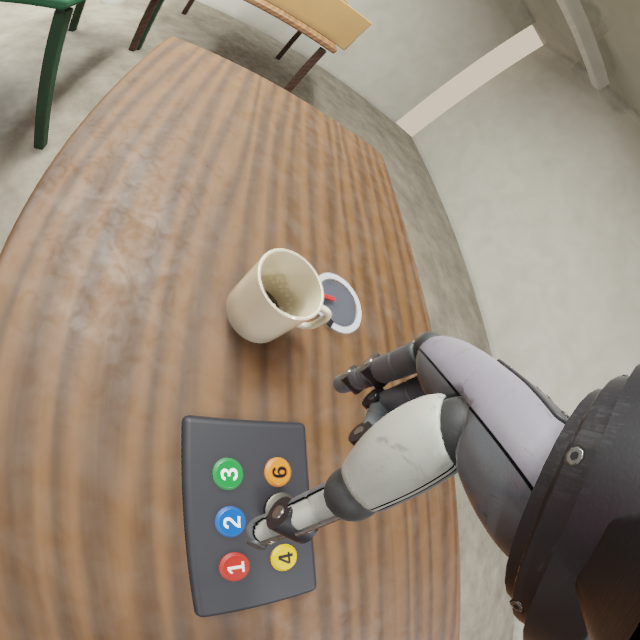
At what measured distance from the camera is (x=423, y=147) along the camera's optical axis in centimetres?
471.7

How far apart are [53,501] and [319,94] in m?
4.04

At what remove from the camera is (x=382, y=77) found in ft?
12.63

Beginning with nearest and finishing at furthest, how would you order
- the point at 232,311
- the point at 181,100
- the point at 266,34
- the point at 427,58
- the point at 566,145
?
the point at 232,311 → the point at 181,100 → the point at 566,145 → the point at 266,34 → the point at 427,58

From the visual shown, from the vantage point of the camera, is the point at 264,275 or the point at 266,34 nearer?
the point at 264,275

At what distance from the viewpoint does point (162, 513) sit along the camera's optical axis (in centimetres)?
27.0

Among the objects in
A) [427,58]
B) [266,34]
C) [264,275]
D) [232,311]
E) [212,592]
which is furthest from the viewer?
[427,58]

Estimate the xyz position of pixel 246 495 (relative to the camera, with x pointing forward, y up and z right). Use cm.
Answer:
(33.3, -21.3, -8.9)

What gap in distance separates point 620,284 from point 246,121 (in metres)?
3.57

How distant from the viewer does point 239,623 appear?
0.25 m

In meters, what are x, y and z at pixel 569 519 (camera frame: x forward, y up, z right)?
(0.027, -0.028, 0.035)

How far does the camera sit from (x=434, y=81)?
384.5cm

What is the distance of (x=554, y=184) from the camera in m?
2.84

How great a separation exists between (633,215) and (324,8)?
355.5 cm

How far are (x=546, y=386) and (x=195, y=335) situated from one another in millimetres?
3468

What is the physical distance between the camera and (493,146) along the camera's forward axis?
3602 millimetres

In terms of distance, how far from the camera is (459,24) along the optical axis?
2827mm

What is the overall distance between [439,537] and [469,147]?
506.3cm

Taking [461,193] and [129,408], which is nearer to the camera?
[129,408]

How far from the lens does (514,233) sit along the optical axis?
128.08 inches

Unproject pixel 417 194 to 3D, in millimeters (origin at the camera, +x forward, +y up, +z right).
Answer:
(3586, 1572, 1221)

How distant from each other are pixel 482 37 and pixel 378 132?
101.29 inches
